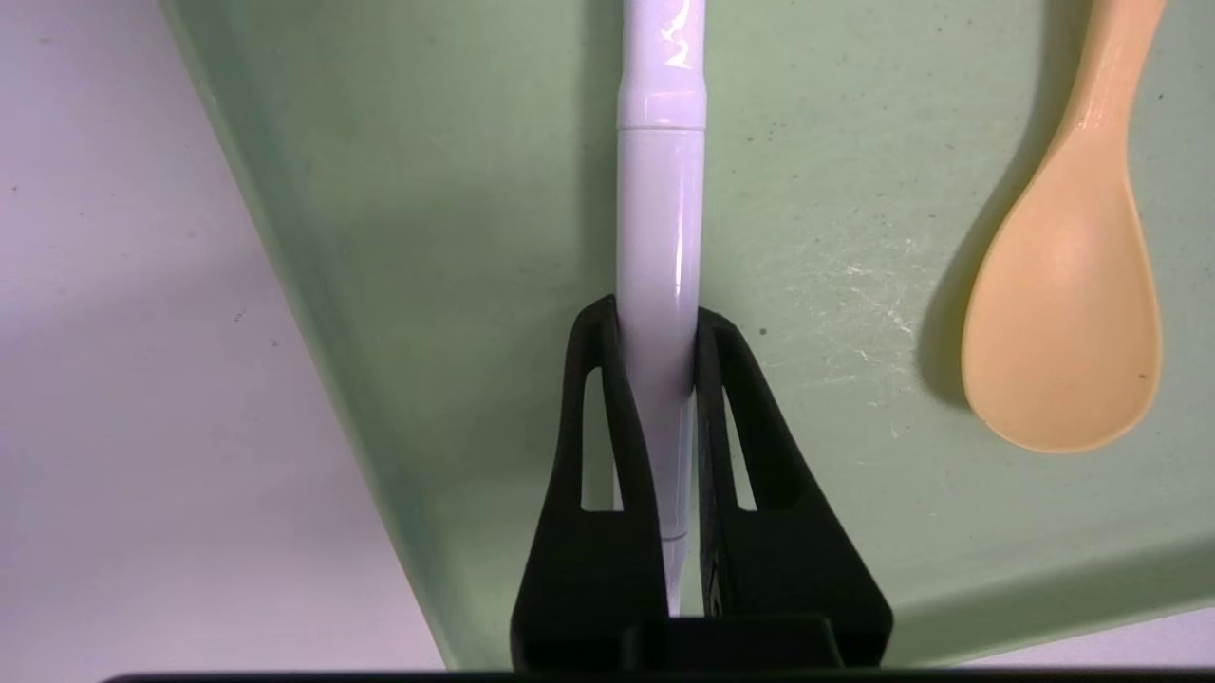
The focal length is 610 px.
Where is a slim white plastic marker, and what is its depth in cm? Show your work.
Pixel: (661, 229)
Edges: (617, 303), (697, 305)
Apparent size = sqrt((697 - 617)^2 + (305 - 303)^2) = 80 px
True size: about 1.8 cm
Depth = focal length * true size / apparent size = 610 * 1.8 / 80 = 13.7 cm
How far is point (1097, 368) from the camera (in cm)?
12.5
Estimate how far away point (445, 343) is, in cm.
13.0
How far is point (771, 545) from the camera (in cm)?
9.1
